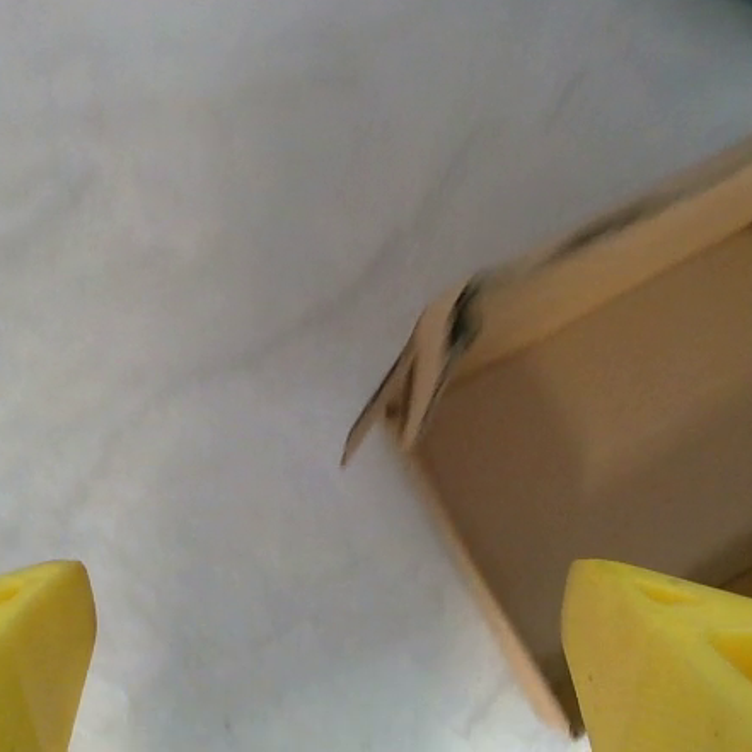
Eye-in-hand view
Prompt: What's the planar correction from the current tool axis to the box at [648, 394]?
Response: 154 millimeters to the right, then 87 millimeters down

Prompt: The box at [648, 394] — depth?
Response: 316 millimeters

